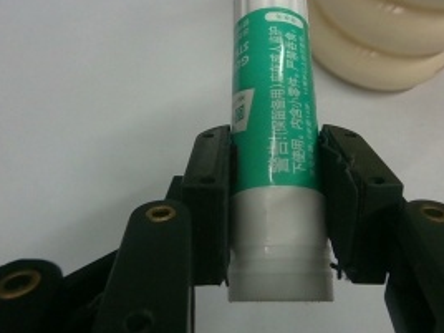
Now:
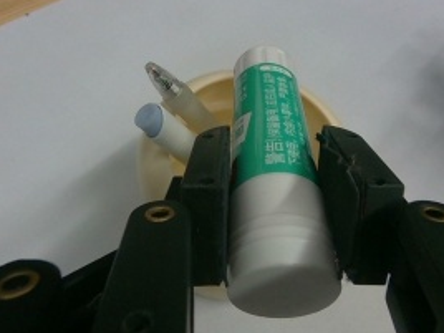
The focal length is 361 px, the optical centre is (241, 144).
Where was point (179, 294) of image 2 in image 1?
on the gripper
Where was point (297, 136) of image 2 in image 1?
moved
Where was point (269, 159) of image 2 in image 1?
moved
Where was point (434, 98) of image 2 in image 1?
out of view
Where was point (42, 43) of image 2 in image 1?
out of view
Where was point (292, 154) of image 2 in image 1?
moved
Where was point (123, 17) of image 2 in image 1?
out of view
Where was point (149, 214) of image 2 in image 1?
on the gripper
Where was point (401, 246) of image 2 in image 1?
on the gripper
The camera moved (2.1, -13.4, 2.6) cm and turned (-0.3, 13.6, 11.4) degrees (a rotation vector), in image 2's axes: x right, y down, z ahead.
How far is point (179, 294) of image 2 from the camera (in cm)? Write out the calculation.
In image 1: it moves with the camera, so can't triangulate
Depth by eye ≈ 5.4 cm
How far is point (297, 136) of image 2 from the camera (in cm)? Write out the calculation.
In image 1: it moved, so can't triangulate
Depth by eye ≈ 10.6 cm
